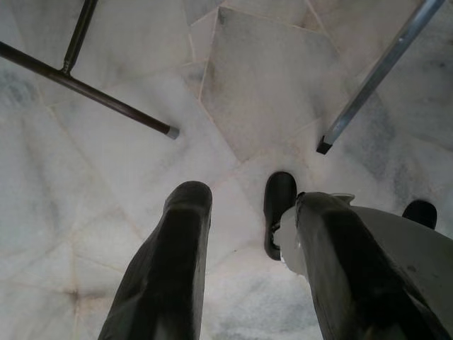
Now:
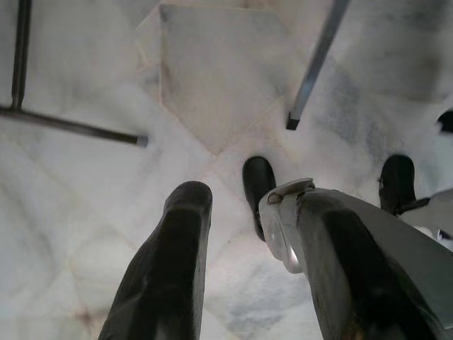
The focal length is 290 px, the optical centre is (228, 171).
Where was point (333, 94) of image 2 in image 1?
[369, 127]
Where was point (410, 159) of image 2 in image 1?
[434, 208]
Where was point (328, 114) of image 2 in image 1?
[360, 146]
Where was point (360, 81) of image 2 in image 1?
[399, 120]
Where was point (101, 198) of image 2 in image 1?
[119, 179]
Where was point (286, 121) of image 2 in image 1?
[318, 143]
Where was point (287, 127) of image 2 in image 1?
[318, 150]
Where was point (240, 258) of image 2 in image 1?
[242, 270]
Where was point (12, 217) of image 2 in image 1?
[29, 178]
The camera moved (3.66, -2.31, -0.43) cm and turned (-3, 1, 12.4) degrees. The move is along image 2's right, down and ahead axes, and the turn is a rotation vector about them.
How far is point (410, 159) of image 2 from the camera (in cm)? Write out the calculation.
In image 1: (434, 208)
Lens distortion: small
With the camera's turn undone = (434, 208) rotated by (3, -1, -12.4) degrees = (428, 149)
Disparity in x = 428 - 410 = 18 px
Pixels from centre = 428 - 228 = 200 px
Depth = (focal length * move right - pixels from centre * move ahead) / disparity = (290 * 3.66 - 200 * (-0.43)) / 18 = (1061.4 - (-86)) / 18 = 1147.4 / 18 = 63.7 cm
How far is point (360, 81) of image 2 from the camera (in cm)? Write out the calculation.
In image 1: (399, 120)
Lens distortion: small
With the camera's turn undone = (399, 120) rotated by (3, -1, -12.4) degrees = (378, 70)
Disparity in x = 378 - 360 = 18 px
Pixels from centre = 378 - 228 = 150 px
Depth = (focal length * move right - pixels from centre * move ahead) / disparity = (290 * 3.66 - 150 * (-0.43)) / 18 = (1061.4 - (-64.5)) / 18 = 1125.9 / 18 = 62.6 cm
